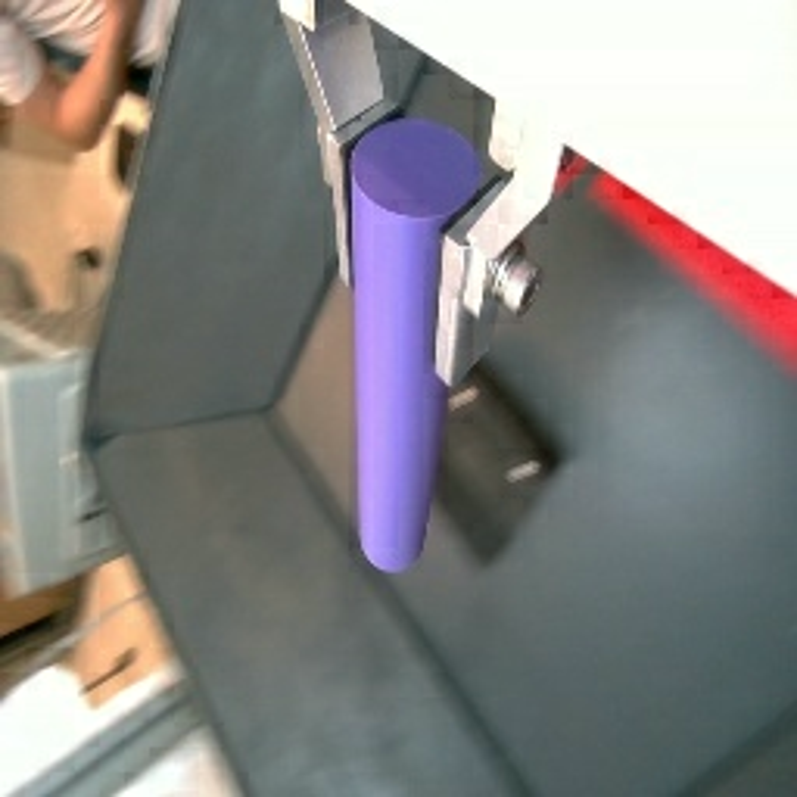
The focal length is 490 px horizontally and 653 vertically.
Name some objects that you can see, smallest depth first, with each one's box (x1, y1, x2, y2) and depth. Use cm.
dark gray bin: [87, 0, 797, 797], 41.0 cm
gray metal box: [0, 308, 118, 595], 83.7 cm

